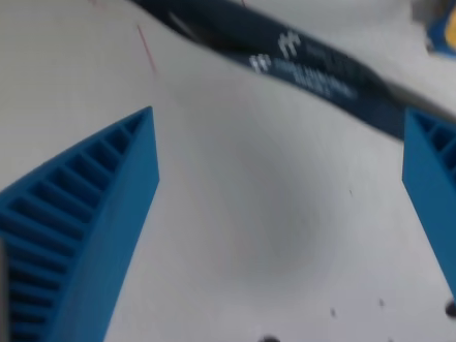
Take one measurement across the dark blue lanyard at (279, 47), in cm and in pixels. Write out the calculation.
Real size ≈ 3.2 cm
Endpoints: (267, 75), (289, 27)
Size in the image = √((289 − 267)² + (75 − 27)²) = 53 px
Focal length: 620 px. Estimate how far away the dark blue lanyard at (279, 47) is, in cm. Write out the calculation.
Distance = focal length × real size ÷ size in the image = 620 × 3.2 ÷ 53 = 37.4 cm
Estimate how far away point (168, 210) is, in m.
0.421
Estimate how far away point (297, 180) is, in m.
0.413
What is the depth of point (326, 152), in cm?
40.5
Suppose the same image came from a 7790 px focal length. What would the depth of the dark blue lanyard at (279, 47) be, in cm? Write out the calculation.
Distance = focal length × real size ÷ size in the image = 7790 × 3.2 ÷ 53 = 470.3 cm
